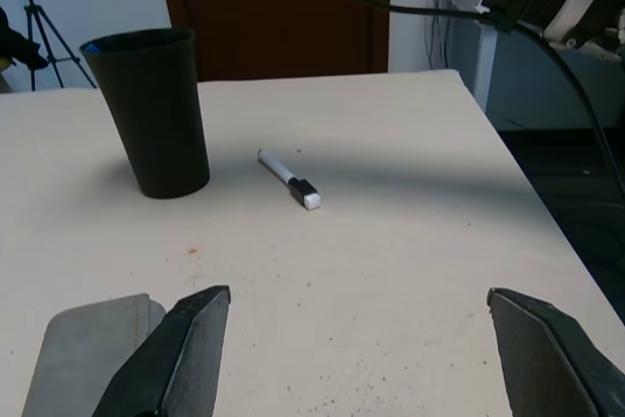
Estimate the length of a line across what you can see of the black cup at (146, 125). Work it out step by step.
Real size ≈ 13.2 cm
Edges: (136, 32), (154, 198)
Size in pixels = sqrt((154 - 136)^2 + (198 - 32)^2) = 167 px
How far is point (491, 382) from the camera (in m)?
0.207
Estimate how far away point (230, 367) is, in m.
0.227
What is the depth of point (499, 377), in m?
0.208
